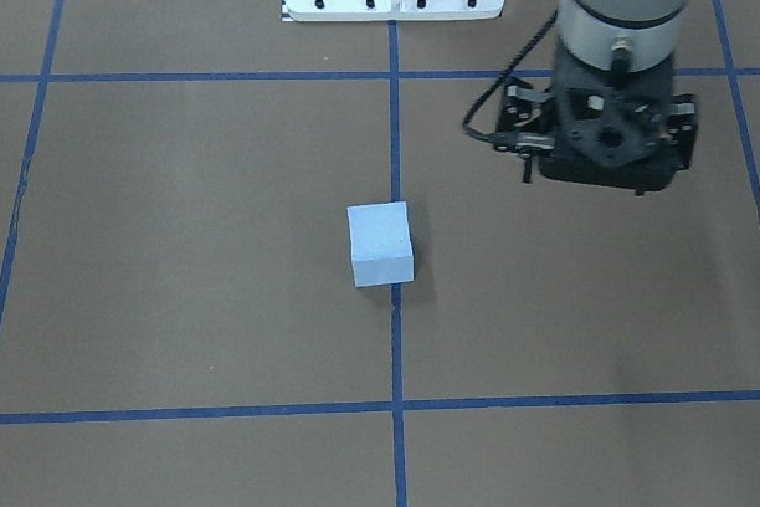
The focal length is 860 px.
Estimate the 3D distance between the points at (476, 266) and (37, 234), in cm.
45.5
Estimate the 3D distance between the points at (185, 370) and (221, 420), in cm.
6.6
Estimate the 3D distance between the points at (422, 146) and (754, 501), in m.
0.506
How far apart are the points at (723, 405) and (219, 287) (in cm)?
52.1
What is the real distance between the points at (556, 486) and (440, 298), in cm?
22.2
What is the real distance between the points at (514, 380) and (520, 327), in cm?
5.8
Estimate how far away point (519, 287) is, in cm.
89.0
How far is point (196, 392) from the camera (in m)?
0.829
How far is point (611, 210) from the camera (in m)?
0.933
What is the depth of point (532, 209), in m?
0.929
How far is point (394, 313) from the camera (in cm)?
87.6
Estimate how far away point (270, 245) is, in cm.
89.2
